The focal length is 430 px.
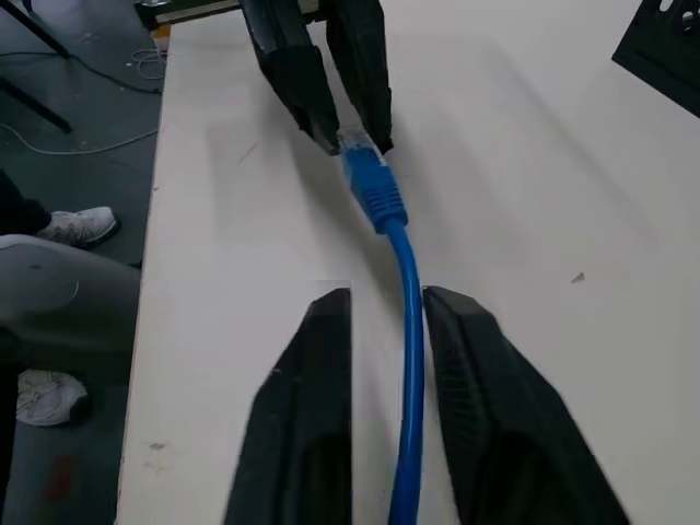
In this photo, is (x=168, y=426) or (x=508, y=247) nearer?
(x=168, y=426)

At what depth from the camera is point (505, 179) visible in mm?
200

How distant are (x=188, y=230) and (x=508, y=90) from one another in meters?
0.184

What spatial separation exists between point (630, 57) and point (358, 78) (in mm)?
192

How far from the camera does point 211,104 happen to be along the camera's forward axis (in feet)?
0.766

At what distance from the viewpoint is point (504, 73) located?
0.245 metres

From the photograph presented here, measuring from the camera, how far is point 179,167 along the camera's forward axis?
0.207m

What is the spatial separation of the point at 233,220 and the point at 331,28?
87 mm

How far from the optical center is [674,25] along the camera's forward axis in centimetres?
21.2

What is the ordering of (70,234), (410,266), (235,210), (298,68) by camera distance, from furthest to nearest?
1. (70,234)
2. (235,210)
3. (298,68)
4. (410,266)

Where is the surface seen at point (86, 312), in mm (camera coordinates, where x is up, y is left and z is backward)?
(-38, 192, -319)

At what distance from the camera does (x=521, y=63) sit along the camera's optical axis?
0.250 metres

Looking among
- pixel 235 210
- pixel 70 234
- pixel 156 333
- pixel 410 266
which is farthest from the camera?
pixel 70 234

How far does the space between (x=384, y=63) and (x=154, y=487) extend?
15.2 centimetres

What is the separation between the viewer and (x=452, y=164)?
205mm

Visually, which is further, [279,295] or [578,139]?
[578,139]

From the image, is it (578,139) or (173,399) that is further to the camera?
(578,139)

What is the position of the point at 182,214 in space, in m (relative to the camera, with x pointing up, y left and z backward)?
(0.021, 0.072, -0.191)

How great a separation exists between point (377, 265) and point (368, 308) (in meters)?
0.020

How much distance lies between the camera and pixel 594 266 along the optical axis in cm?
17.3

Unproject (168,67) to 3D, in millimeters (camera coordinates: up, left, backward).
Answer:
(117, 105, -256)

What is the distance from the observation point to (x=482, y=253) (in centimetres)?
17.7

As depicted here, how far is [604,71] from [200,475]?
28.5cm
